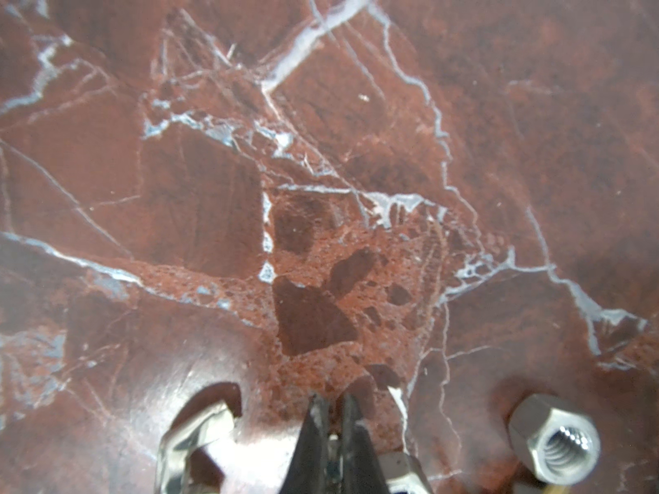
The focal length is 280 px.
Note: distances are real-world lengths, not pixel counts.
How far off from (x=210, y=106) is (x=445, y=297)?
98mm

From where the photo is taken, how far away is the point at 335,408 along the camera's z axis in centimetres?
9.9

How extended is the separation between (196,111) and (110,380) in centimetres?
8.7

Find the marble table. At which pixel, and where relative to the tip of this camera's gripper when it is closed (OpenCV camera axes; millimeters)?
(261,449), offset (-23, 16, 5)

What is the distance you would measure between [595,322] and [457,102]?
92 mm

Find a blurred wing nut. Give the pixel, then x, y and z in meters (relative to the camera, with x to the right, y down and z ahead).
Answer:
(193, 431), at (-0.043, 0.055, 0.088)

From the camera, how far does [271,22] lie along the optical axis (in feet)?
0.288

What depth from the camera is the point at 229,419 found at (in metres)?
0.092

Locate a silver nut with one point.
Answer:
[535, 427]

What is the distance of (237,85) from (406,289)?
3.30 inches

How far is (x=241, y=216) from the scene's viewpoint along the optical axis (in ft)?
0.301

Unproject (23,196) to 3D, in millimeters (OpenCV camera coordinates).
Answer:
(-95, -15, 87)

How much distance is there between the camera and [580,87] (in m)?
0.096

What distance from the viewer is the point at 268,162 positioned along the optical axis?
9.1 centimetres

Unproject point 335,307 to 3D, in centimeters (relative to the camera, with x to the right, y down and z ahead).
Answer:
(0.2, 2.0, 9.7)

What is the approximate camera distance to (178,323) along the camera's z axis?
0.093 m

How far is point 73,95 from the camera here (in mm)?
85
